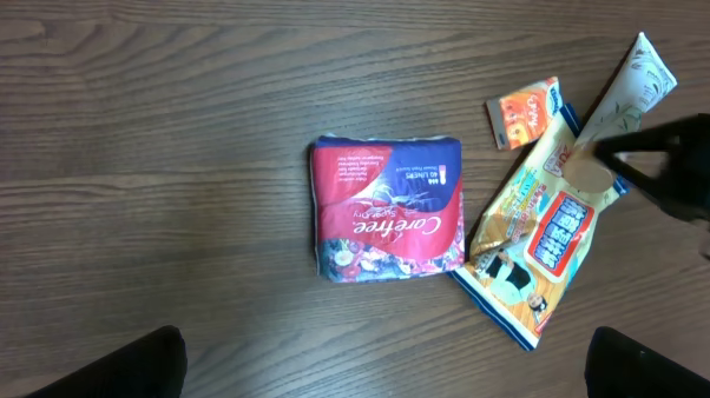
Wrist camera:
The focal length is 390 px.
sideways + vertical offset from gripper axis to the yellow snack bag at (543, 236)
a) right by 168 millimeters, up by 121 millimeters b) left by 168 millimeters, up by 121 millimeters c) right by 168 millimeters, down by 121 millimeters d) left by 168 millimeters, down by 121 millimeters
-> c) right by 168 millimeters, down by 121 millimeters
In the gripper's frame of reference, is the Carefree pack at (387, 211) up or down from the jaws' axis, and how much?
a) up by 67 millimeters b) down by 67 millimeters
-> b) down by 67 millimeters
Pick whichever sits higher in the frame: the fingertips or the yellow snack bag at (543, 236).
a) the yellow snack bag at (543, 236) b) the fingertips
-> a) the yellow snack bag at (543, 236)
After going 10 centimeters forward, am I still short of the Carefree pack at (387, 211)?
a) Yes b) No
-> a) Yes
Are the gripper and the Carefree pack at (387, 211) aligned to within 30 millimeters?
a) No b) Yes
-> a) No
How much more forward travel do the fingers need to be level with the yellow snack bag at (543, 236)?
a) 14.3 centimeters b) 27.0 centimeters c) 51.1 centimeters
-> b) 27.0 centimeters
